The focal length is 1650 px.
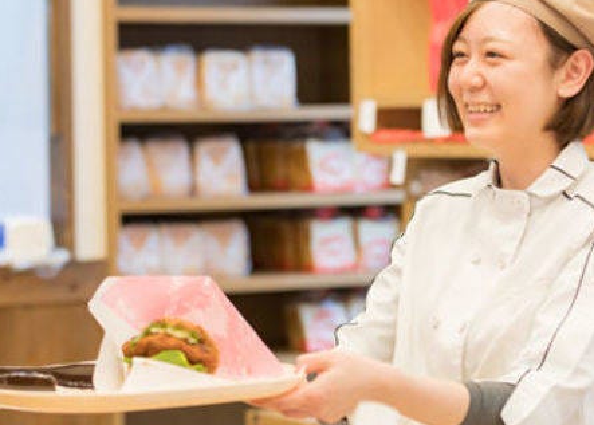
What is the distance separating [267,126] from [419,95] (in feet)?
5.51

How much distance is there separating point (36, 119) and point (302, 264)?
1.07 metres

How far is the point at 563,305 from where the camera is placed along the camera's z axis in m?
2.08

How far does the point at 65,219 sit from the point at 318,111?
0.97 m

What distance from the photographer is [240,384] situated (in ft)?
6.56

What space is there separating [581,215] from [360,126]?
2068 millimetres

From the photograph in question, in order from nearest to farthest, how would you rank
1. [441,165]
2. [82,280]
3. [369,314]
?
[369,314]
[441,165]
[82,280]

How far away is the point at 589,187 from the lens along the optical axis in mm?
2173

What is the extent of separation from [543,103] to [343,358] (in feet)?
1.58

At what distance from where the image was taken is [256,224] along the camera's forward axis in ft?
18.9

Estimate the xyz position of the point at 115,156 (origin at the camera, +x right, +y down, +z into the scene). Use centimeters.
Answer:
(-56, -17, 513)

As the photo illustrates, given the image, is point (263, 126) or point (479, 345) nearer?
point (479, 345)

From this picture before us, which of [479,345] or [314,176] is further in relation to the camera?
[314,176]

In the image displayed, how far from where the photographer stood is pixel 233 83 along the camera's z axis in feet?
17.9

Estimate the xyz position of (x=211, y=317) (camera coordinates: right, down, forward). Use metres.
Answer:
(-0.11, 0.14, 2.18)

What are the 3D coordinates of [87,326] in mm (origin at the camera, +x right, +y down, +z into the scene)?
(-643, 350, 5075)

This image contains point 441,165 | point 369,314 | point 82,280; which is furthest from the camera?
point 82,280

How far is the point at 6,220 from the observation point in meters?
4.95

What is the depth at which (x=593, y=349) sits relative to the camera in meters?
2.04

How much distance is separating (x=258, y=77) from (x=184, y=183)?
17.4 inches

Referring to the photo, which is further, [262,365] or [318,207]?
[318,207]

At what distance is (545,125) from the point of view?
2.21 meters

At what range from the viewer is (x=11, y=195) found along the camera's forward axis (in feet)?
16.6
